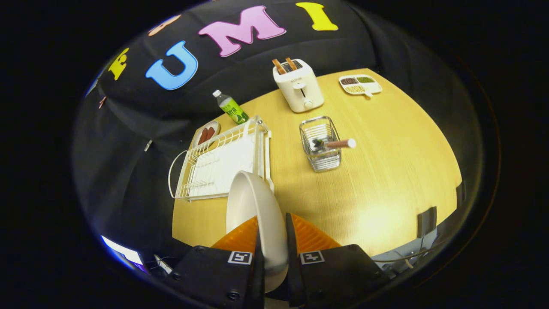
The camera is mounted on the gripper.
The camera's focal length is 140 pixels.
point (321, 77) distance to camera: 55.2 cm.
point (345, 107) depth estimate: 39.6 cm.
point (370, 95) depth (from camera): 35.0 cm.
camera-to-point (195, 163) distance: 57.1 cm.
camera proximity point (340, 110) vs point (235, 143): Point (340, 110).
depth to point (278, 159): 40.4 cm.
